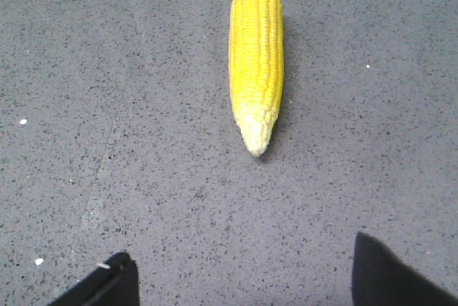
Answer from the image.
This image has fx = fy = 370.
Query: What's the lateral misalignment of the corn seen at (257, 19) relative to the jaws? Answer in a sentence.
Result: It comes to 0.9 centimeters right.
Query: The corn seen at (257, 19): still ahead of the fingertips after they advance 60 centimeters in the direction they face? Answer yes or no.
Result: no
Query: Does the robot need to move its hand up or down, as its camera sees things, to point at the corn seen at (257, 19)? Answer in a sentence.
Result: It's up.
